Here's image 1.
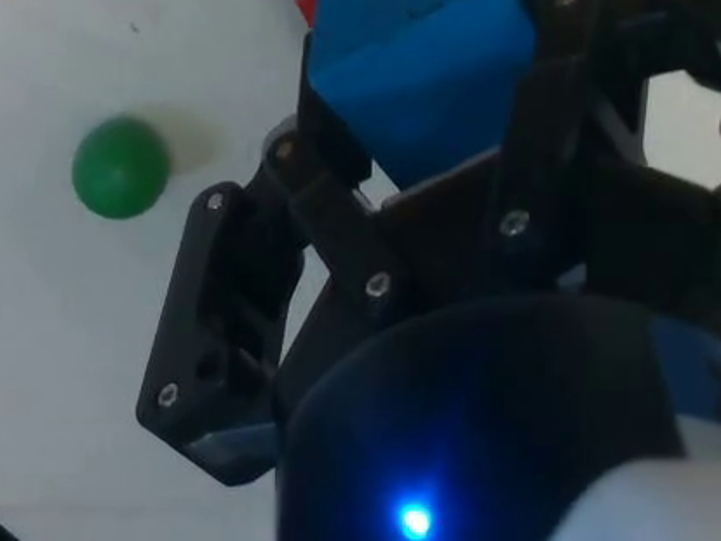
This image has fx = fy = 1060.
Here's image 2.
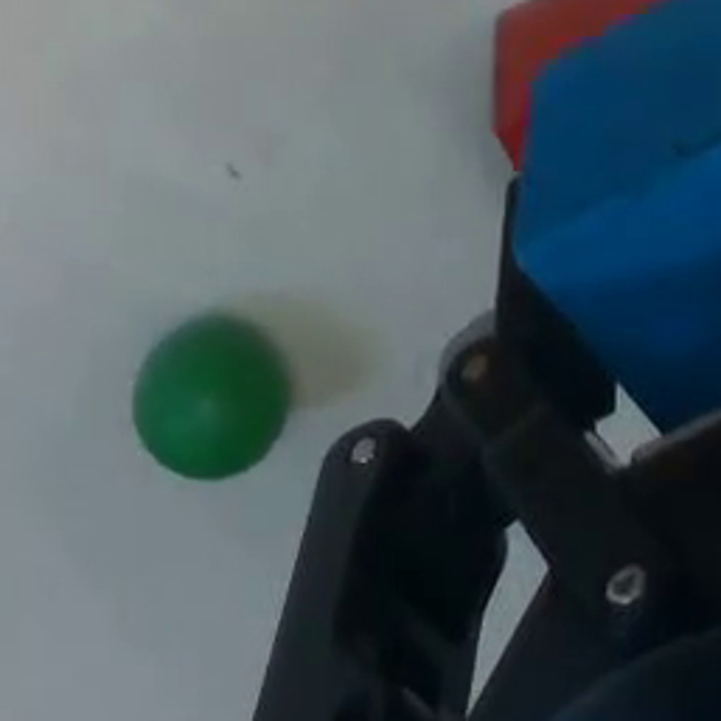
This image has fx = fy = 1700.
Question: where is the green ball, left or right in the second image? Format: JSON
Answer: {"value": "left"}

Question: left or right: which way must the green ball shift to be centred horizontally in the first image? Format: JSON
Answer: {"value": "right"}

